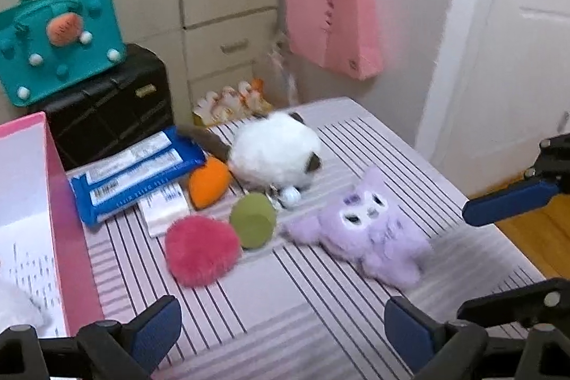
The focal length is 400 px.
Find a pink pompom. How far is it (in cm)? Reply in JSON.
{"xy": [200, 251], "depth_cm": 28.5}
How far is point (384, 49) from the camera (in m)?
0.89
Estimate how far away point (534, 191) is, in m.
0.18
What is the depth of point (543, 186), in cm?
17.4
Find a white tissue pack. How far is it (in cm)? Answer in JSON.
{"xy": [166, 209], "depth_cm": 33.1}
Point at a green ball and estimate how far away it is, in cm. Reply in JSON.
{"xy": [253, 219], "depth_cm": 31.5}
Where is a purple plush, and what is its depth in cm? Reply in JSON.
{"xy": [368, 227], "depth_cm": 30.8}
